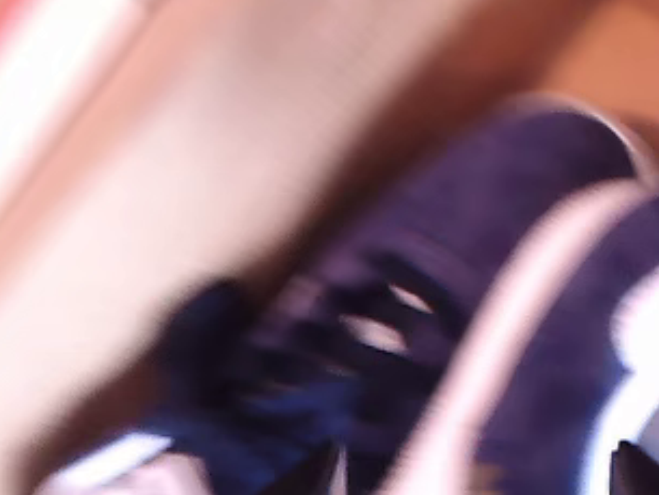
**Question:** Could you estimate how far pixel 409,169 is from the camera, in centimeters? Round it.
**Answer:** 30 cm

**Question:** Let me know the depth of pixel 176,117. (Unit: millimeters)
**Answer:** 252 mm

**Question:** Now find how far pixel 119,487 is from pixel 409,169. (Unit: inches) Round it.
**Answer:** 5 in

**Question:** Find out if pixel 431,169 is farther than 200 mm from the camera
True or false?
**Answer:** True

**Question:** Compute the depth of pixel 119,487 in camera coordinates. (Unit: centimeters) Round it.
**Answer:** 25 cm

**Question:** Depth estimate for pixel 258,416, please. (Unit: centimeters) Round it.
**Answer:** 24 cm

